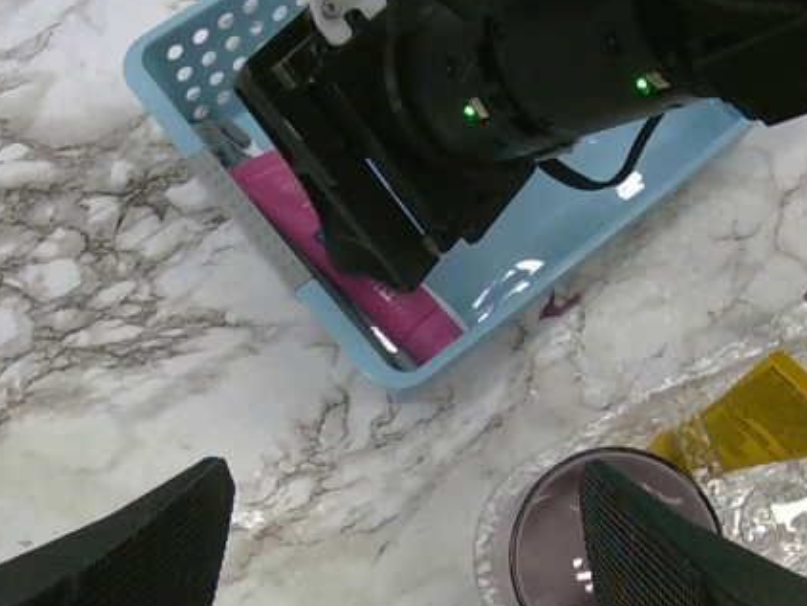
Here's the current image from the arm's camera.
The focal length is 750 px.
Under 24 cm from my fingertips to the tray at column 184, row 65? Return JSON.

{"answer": false}

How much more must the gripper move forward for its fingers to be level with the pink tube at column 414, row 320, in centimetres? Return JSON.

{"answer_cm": 18.2}

